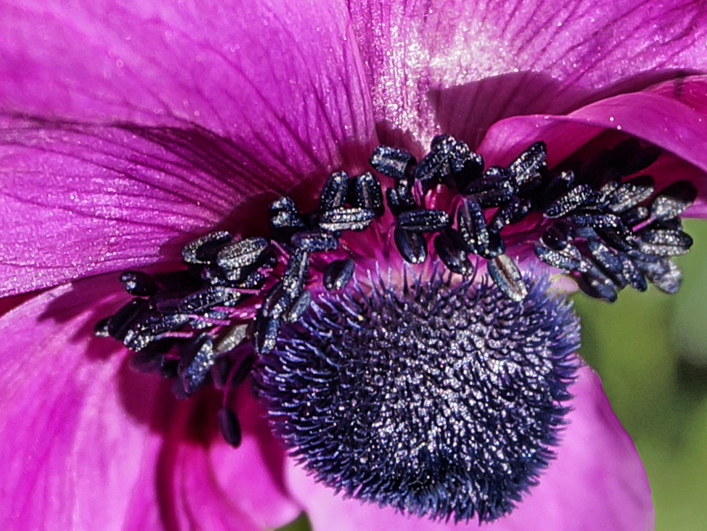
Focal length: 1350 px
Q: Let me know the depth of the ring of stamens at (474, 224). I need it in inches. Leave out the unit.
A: 1.9
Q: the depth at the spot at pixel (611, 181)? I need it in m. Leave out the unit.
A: 0.049
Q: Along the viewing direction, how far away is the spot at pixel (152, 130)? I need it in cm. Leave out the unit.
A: 4.5
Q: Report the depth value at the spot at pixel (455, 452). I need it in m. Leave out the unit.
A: 0.051
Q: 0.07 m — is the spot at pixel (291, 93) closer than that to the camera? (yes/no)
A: yes
